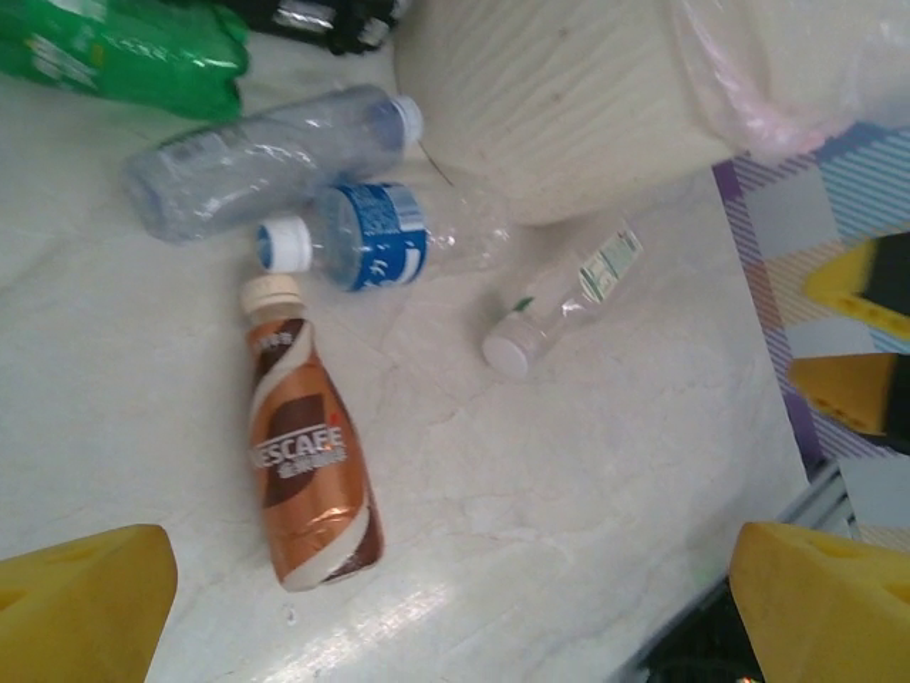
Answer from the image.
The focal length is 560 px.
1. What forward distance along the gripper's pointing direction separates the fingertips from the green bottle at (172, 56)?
0.244 m
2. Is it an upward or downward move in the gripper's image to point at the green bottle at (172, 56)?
up
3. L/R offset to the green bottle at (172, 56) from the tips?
0.137 m to the left
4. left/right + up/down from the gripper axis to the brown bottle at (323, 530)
0.060 m to the left / 0.126 m down
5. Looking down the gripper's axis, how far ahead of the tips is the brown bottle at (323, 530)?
0.134 m
